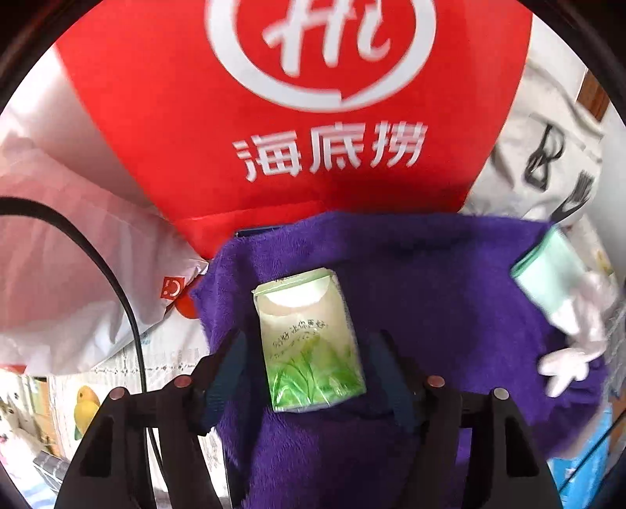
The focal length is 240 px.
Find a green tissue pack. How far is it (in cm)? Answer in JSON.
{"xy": [309, 341], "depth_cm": 12.6}
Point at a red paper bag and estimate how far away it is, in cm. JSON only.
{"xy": [297, 110], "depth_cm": 8.5}
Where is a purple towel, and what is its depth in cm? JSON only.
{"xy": [430, 298], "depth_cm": 15.9}
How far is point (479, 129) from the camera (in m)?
0.093
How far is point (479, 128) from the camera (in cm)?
9.3
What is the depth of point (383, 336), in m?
0.102
